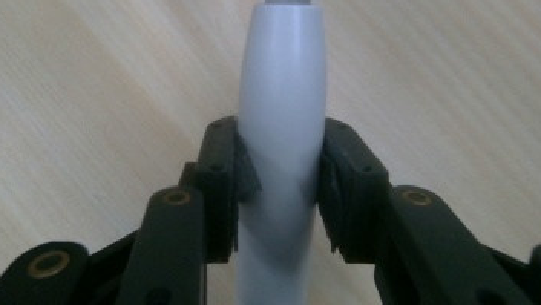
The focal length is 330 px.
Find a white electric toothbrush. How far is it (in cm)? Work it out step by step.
Position in the image: (282, 100)
Endpoints: (238, 121), (324, 121)
Size in pixels = 324 - 238 = 86 px
Actual size ≈ 2.3 cm
Depth = focal length * actual size / size in pixels = 330 * 2.3 / 86 = 8.8 cm
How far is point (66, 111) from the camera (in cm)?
15.6
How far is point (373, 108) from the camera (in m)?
0.159
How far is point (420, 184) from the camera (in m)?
0.158
